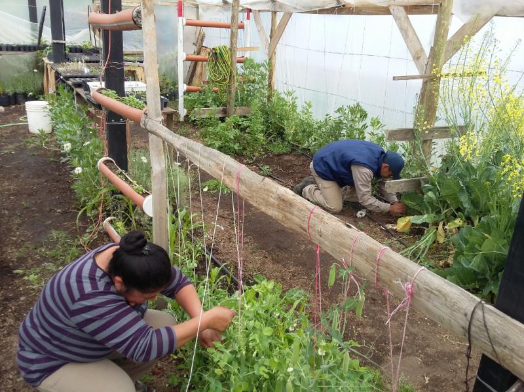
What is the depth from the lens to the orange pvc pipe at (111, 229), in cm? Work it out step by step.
Edge pixels: (108, 217), (115, 242)
Physical span across the view ≈ 22.5 cm
Span in the image = √((115 - 108)² + (242 - 217)²) = 26 px
Focal length ≈ 470 px
Distance from the camera = focal length · physical span / span in the image = 470 · 22.5 / 26 = 406.7 cm
